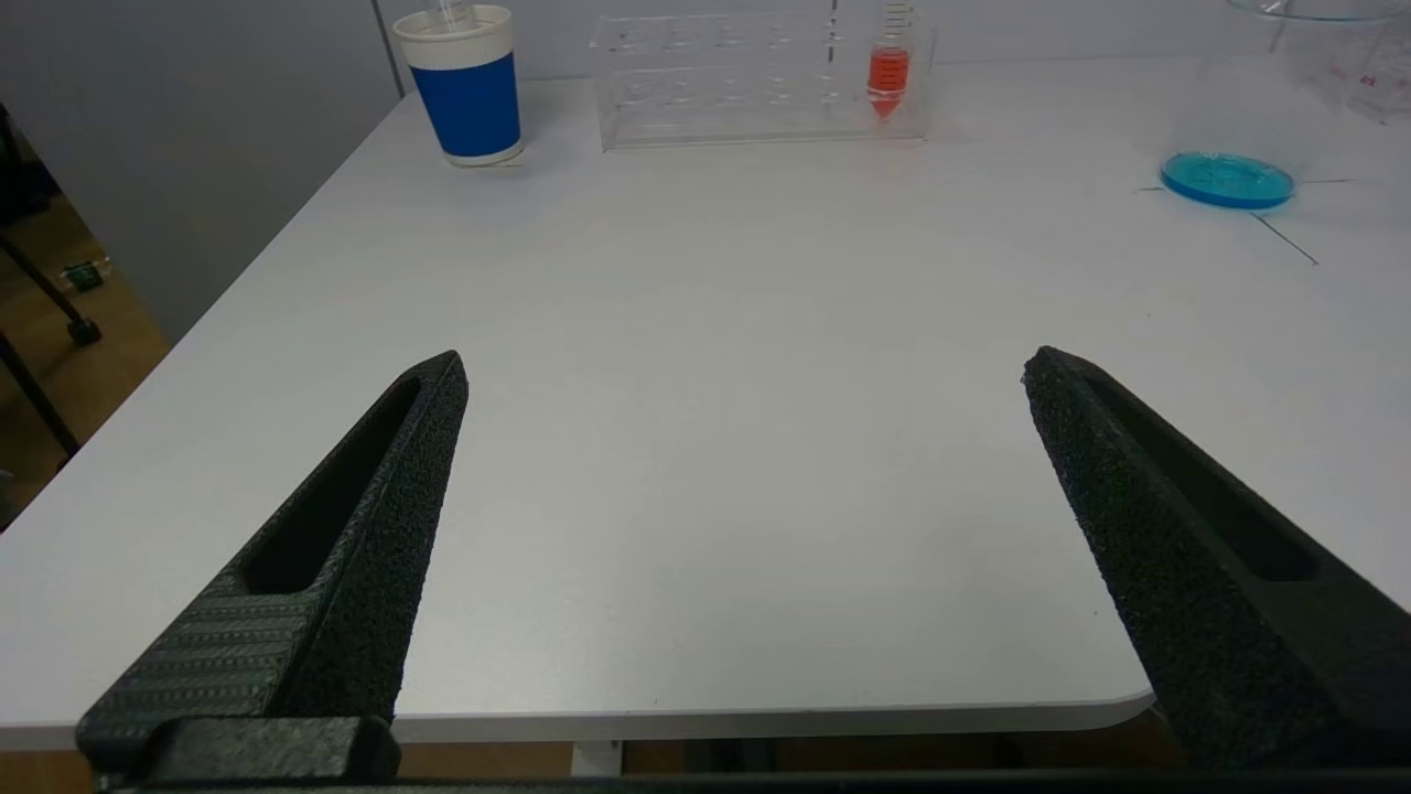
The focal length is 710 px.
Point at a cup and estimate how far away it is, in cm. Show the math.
Location: (458, 58)
Endpoints: (420, 92), (514, 80)
Size in the image = √((514 - 420)² + (92 - 80)²) = 95 px
True size ≈ 6.4 cm
Distance = focal length × true size / size in the image = 710 × 6.4 / 95 = 47.8 cm
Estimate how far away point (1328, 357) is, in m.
0.320
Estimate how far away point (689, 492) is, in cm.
28.1
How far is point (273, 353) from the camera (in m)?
0.365
